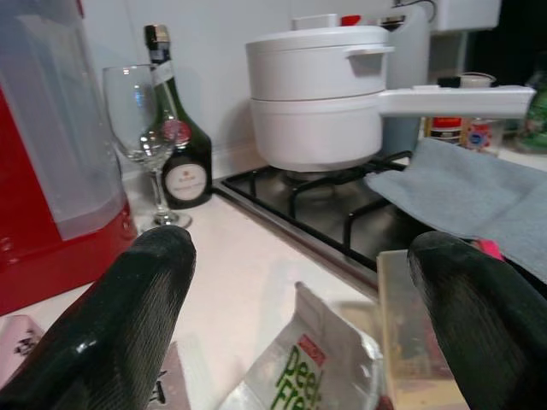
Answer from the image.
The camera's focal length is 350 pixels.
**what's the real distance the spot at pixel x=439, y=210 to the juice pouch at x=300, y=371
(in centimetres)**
24.3 cm

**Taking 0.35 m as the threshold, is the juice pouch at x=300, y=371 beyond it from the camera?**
nope

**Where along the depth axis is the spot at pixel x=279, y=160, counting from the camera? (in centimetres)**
46.8 cm

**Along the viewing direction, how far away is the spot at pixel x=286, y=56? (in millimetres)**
408 mm

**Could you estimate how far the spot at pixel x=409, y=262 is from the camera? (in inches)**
4.0 in

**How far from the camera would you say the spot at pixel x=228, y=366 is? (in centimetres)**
23.5 cm

